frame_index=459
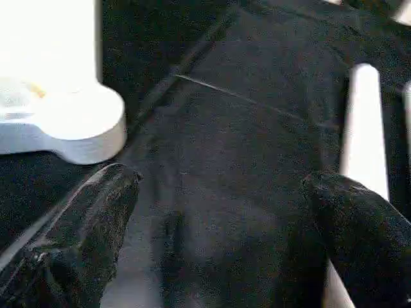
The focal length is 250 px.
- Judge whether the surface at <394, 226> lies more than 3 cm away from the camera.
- yep
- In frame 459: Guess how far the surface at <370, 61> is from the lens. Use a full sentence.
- The z-distance from the camera to the surface at <370, 61> is 29.2 cm.
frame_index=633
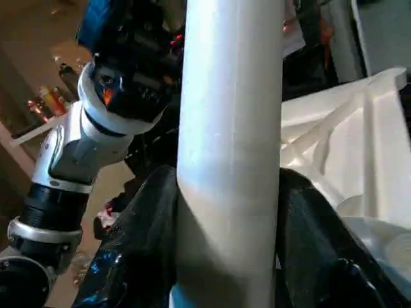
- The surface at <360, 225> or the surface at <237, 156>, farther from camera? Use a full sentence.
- Between the surface at <237, 156> and the surface at <360, 225>, the one that lies farther from the camera is the surface at <360, 225>.
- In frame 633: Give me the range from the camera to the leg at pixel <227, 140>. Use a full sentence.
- From where the picture was taken, the leg at pixel <227, 140> is about 8.3 cm away.
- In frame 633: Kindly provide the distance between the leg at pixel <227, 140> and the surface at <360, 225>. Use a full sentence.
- The leg at pixel <227, 140> and the surface at <360, 225> are 20.7 cm apart.
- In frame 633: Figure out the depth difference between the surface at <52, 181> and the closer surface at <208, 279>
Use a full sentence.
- How much farther the surface at <52, 181> is than the surface at <208, 279> from the camera: 20.6 cm.
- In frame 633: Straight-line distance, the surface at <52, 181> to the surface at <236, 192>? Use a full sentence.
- The real-world distance between the surface at <52, 181> and the surface at <236, 192> is approximately 27.6 cm.
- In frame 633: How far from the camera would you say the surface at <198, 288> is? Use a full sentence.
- In camera coordinates, the surface at <198, 288> has a depth of 8.4 cm.
